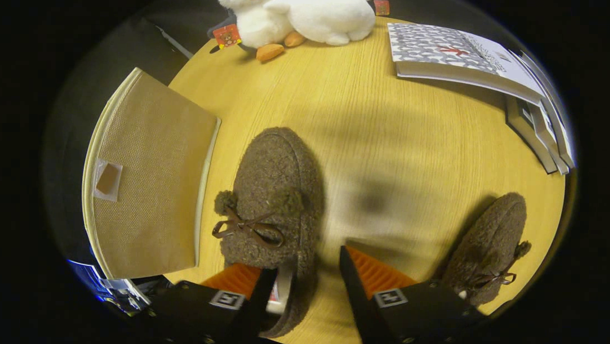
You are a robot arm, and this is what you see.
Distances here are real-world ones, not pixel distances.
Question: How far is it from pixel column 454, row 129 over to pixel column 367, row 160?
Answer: 12.7 centimeters or so.

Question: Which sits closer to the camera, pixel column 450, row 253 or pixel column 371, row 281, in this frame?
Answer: Pixel column 371, row 281 is closer to the camera.

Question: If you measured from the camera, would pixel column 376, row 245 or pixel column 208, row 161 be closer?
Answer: Pixel column 376, row 245, by the look of it.

